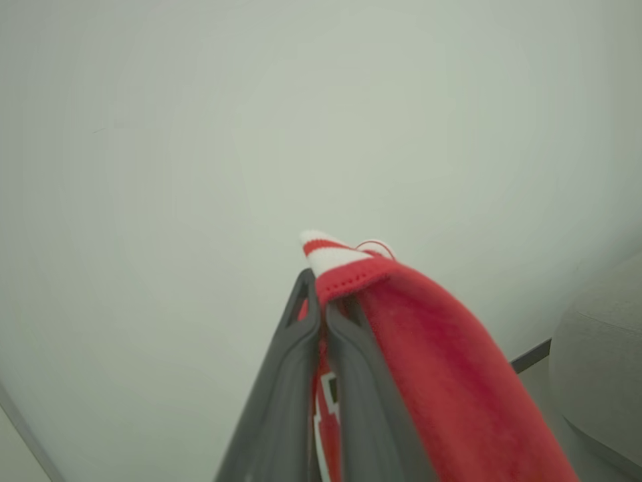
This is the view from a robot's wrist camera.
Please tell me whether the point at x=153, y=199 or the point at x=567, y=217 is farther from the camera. the point at x=567, y=217
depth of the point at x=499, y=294 The depth is 81.7 cm.
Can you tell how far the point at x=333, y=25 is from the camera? 64.1 cm from the camera.
